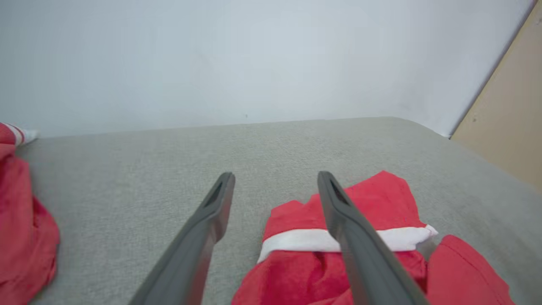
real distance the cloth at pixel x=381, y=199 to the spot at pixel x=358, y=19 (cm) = 64
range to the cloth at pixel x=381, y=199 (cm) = 23
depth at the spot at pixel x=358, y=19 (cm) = 65
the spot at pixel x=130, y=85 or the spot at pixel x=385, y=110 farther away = spot at pixel x=385, y=110
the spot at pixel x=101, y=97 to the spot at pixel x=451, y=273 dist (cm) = 71
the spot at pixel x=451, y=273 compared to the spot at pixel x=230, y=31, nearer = spot at pixel x=451, y=273
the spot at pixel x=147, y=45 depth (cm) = 49
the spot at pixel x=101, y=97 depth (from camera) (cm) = 51
